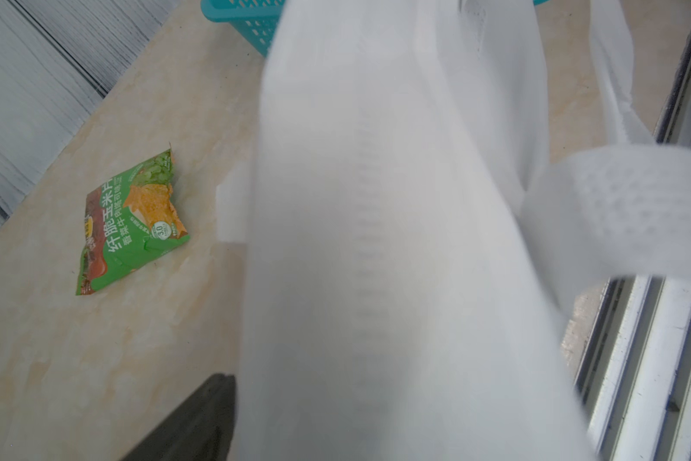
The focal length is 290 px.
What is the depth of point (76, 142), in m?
0.44
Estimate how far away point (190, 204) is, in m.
0.36
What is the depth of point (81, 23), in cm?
42.6
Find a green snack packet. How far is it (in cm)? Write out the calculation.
Position in the image: (135, 227)
Opposite edges: (103, 184), (146, 263)
Size in pixels = sqrt((146 - 103)^2 + (263 - 184)^2) = 90 px
Physical size: about 10.6 cm
Distance = focal length * physical size / size in pixels = 290 * 10.6 / 90 = 34.2 cm
